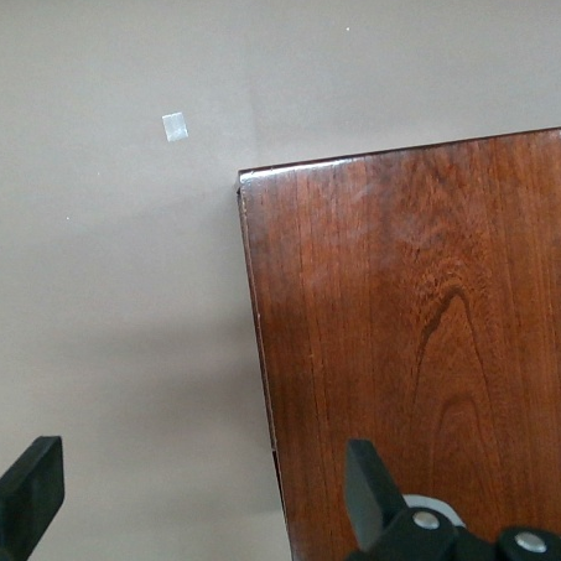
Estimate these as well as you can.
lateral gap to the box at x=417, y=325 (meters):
right by 0.15
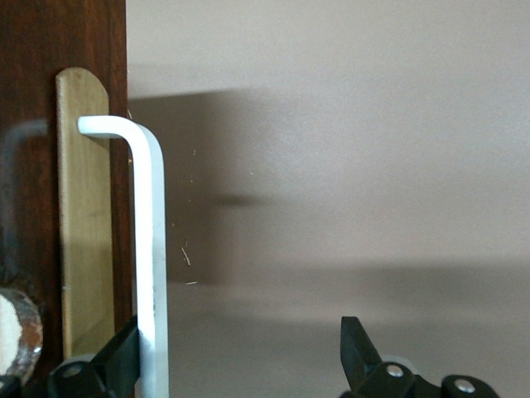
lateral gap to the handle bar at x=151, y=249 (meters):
left by 0.04
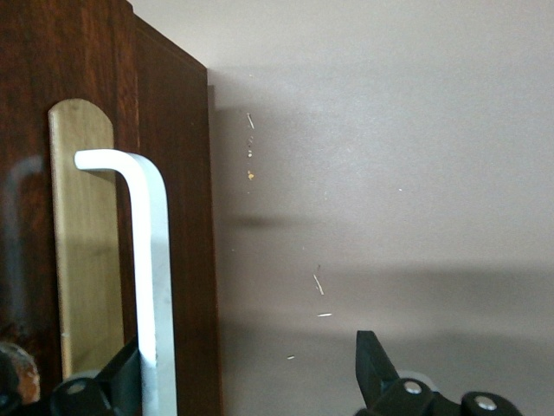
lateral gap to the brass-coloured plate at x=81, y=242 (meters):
left by 0.07
